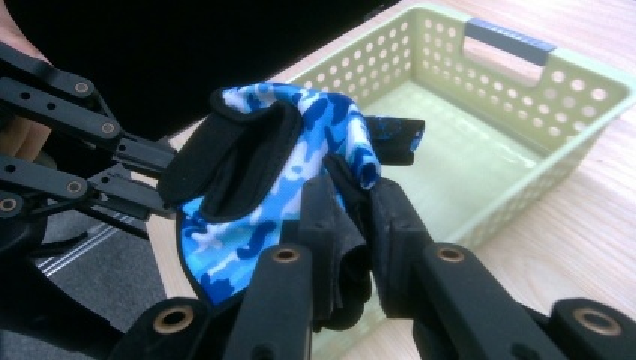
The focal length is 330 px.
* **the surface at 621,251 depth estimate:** 9.0 inches.
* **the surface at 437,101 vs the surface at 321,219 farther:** The surface at 437,101.
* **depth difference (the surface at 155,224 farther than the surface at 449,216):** 3.0 inches.
